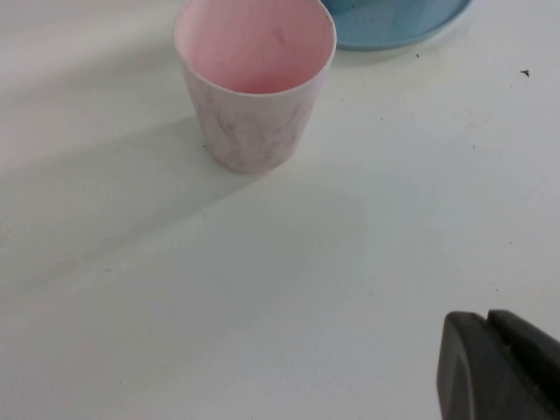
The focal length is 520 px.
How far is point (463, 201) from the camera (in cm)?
30.9
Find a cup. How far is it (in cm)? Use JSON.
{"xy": [255, 56], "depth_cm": 30.6}
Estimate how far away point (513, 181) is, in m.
0.316
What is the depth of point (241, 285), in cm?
28.1
